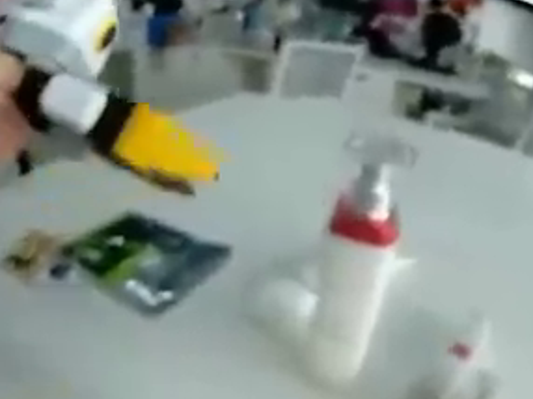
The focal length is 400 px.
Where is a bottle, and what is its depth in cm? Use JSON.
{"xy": [360, 241], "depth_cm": 20.3}
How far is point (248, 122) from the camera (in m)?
0.845
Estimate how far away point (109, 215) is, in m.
0.453
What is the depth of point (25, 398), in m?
0.228
